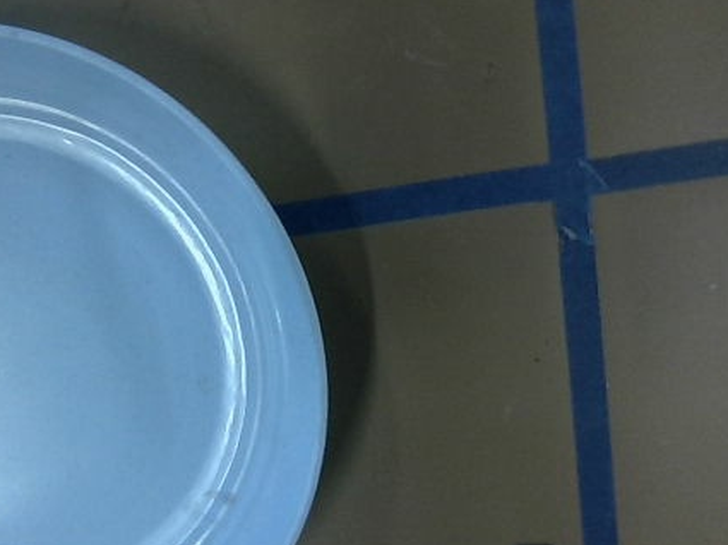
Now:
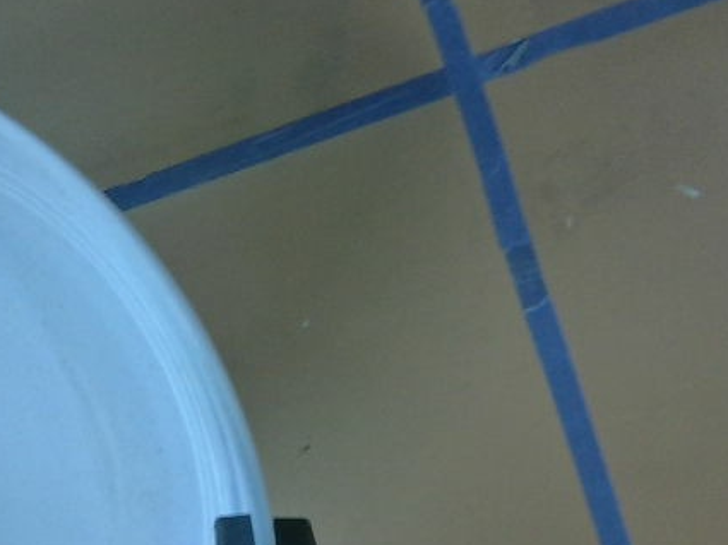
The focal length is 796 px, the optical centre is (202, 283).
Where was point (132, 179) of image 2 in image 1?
out of view
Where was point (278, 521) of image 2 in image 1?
on the gripper
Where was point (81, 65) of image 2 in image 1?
out of view
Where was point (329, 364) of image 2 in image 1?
out of view
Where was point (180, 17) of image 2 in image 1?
out of view
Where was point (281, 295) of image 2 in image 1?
out of view
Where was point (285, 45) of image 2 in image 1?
out of view
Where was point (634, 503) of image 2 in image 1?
out of view
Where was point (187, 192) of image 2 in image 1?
out of view
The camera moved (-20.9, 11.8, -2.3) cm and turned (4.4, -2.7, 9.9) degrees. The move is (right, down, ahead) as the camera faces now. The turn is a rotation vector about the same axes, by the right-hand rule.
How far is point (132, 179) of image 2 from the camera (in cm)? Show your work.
Match in image 1: out of view, so can't triangulate
Depth by eye ≈ 29.1 cm
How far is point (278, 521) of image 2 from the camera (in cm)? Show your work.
Match in image 1: it moves with the camera, so can't triangulate
Depth by eye ≈ 15.5 cm
